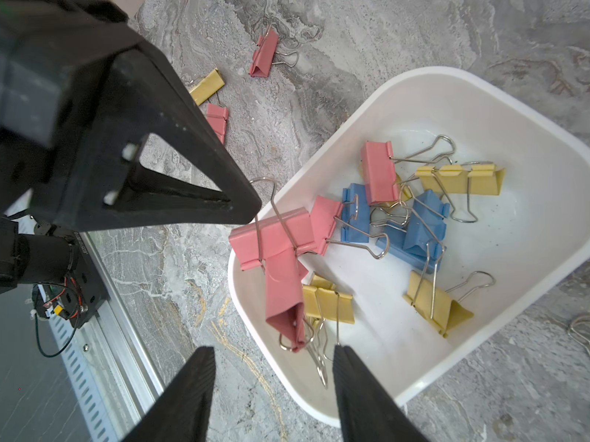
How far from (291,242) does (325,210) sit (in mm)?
109

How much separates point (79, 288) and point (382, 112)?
17.48 inches

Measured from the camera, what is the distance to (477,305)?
190 mm

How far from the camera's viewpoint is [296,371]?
0.202 meters

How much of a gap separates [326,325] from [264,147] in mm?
198

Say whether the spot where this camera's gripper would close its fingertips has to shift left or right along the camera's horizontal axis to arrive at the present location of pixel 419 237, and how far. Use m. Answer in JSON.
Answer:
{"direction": "right", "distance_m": 0.109}

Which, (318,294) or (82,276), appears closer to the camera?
(318,294)

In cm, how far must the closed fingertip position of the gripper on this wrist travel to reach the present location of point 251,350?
19.6

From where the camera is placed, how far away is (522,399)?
0.682 feet

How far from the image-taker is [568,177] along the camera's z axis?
17.7 cm

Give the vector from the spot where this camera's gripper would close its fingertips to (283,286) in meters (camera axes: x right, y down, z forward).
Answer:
(0.001, -0.020, 0.026)

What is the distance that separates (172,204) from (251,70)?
0.877ft

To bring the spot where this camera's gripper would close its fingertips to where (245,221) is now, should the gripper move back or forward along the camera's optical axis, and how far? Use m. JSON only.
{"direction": "forward", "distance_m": 0.027}

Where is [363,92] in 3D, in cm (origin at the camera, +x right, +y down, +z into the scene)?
(7.3, -13.1, 27.4)

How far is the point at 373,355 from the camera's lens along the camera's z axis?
23.4 cm

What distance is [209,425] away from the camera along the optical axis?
0.883ft

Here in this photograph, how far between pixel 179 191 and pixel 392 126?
214 mm

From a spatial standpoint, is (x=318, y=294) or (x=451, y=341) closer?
(x=451, y=341)

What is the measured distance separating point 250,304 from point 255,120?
20.6 centimetres

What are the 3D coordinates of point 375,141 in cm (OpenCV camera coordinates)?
(7.8, -7.3, 25.0)

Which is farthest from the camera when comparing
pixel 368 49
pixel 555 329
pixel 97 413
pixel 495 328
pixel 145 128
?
pixel 97 413

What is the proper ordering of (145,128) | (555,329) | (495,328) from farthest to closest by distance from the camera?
(555,329), (495,328), (145,128)

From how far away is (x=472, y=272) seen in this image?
21.7cm

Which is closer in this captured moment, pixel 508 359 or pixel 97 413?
pixel 508 359

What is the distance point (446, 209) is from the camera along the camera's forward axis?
0.730 feet

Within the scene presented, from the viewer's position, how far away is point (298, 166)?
0.283 m

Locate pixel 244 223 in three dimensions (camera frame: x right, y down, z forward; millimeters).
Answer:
(-26, 1, 122)
